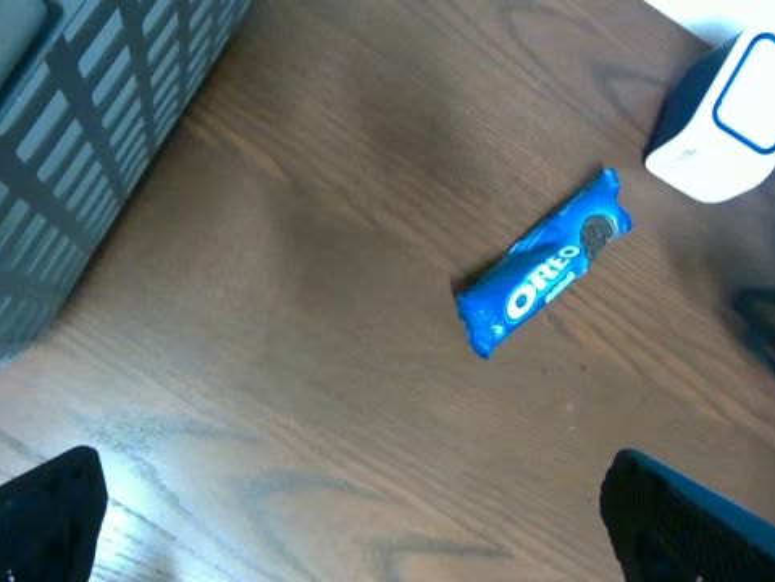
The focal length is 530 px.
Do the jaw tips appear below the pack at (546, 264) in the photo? yes
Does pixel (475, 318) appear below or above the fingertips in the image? above
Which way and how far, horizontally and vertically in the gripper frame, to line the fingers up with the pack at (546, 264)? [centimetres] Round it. 15 cm right, 9 cm down
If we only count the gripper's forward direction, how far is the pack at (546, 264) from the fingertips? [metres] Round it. 0.31 m
